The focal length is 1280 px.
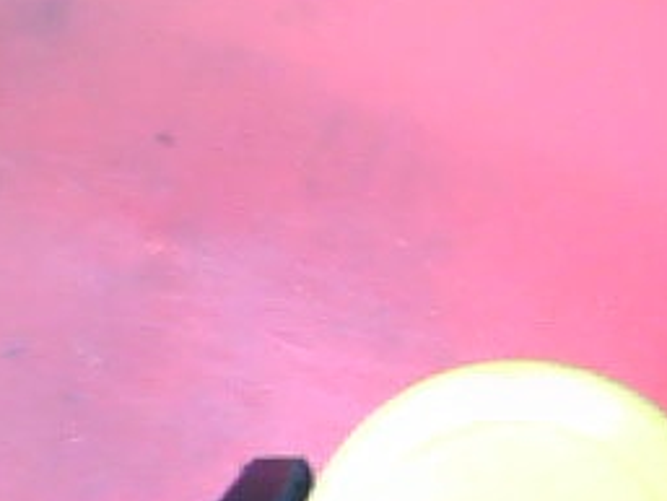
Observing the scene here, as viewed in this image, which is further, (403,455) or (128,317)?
(128,317)

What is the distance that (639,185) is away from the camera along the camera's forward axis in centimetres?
28.0

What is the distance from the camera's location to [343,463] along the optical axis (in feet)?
0.36

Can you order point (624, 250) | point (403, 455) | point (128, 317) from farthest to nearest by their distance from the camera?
point (128, 317) > point (624, 250) > point (403, 455)

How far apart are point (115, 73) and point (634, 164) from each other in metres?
0.13

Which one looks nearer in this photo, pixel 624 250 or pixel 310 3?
pixel 624 250

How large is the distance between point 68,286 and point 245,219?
0.04 m

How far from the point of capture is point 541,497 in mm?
102

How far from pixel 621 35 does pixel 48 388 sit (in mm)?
152

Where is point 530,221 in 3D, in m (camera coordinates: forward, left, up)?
(0.283, -0.044, 0.006)

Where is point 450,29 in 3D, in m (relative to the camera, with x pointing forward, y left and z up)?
(0.302, -0.027, 0.052)

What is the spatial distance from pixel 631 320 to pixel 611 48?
0.07 m

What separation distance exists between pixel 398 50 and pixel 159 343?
0.09 metres

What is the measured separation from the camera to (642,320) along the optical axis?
0.27 metres

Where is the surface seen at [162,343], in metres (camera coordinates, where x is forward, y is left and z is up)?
(0.295, 0.038, -0.021)

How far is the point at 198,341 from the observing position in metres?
0.29

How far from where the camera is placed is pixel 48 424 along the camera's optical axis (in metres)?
0.30

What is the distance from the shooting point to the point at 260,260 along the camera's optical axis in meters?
0.29

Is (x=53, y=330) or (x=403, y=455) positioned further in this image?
(x=53, y=330)

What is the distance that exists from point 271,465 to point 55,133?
216mm

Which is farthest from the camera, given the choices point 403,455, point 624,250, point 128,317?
point 128,317

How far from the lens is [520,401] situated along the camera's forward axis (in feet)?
0.36

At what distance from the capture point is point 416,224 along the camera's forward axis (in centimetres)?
28.9
